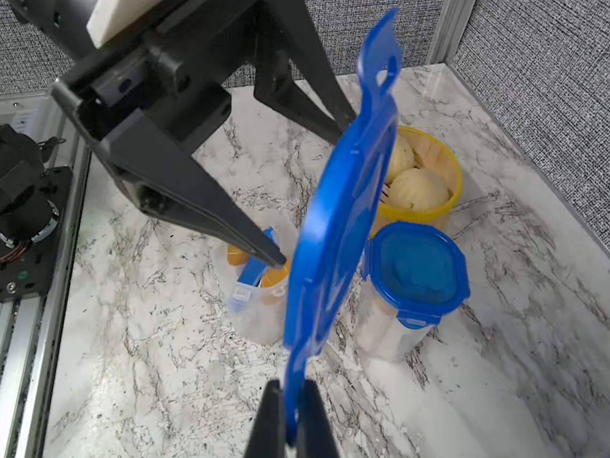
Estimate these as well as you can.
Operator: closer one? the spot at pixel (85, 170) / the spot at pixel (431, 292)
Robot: The spot at pixel (431, 292).
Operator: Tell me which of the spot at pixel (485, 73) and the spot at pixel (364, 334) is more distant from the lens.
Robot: The spot at pixel (485, 73).
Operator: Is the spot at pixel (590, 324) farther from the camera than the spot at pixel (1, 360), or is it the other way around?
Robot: The spot at pixel (590, 324).
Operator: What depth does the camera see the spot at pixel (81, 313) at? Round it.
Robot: Around 43 cm.
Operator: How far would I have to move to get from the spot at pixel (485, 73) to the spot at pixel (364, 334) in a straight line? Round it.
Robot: Around 62 cm.
